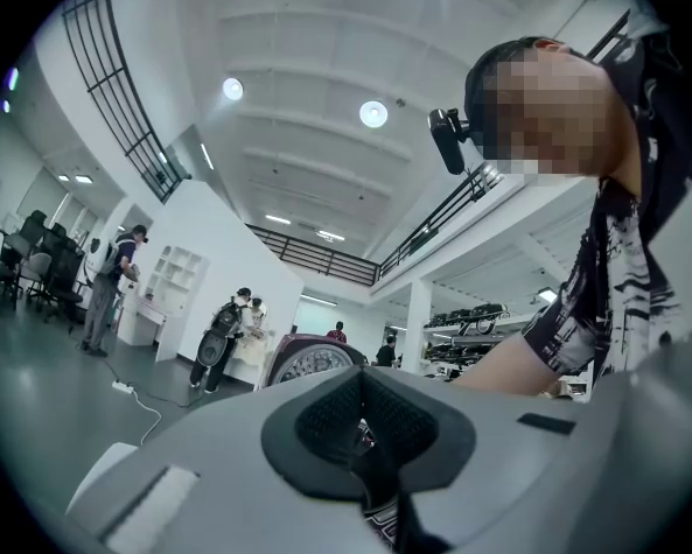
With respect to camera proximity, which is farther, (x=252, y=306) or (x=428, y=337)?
(x=252, y=306)

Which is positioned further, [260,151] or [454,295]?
[260,151]

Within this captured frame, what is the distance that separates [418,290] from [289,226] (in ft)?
24.782

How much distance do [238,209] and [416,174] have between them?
6898 millimetres

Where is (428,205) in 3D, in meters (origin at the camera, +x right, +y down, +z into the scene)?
(2.600, -2.276, 5.030)

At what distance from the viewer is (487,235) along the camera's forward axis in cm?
144.6

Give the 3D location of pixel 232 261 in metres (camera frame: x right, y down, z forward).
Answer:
(-2.160, -0.293, 3.072)

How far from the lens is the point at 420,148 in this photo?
3954mm

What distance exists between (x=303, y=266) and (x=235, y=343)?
3031 mm

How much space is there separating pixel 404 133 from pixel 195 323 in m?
6.319

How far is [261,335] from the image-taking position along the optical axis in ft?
9.046

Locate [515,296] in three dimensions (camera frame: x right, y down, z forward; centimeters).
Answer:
(361.9, 41.8, 284.4)

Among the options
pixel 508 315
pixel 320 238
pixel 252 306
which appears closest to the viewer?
pixel 508 315

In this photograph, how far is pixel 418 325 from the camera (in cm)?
236.5

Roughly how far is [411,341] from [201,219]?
15.218ft

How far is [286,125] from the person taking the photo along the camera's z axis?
4118mm

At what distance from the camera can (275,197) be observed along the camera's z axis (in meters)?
6.985

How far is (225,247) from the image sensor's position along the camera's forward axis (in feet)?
10.184

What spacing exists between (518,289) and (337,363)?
3.958m

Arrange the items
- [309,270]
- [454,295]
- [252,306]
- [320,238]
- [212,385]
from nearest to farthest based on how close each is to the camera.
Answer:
[212,385]
[252,306]
[454,295]
[309,270]
[320,238]

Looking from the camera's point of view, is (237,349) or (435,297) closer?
(237,349)

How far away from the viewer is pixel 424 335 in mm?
2282

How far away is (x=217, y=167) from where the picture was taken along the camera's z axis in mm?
4477
